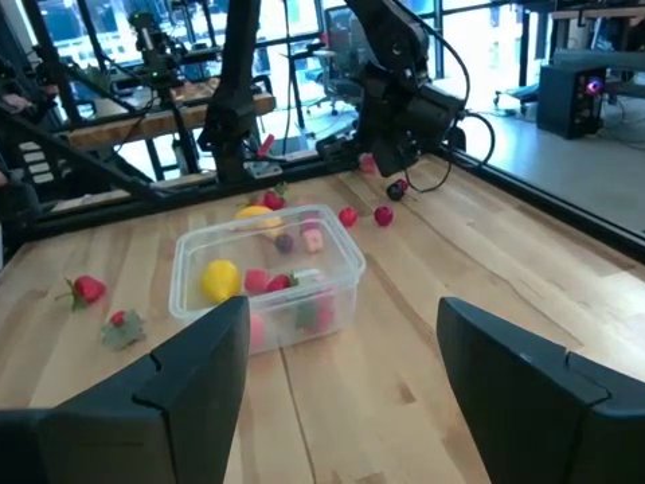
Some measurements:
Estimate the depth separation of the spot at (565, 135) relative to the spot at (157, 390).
Around 3062 millimeters deeper.
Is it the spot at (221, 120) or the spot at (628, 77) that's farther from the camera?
That would be the spot at (628, 77).
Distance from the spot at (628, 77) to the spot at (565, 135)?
~665 millimeters
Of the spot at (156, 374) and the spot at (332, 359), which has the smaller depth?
The spot at (156, 374), it seems.
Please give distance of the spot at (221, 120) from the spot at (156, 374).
Best guess: 681 millimeters.
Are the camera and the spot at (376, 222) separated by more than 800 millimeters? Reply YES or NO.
NO
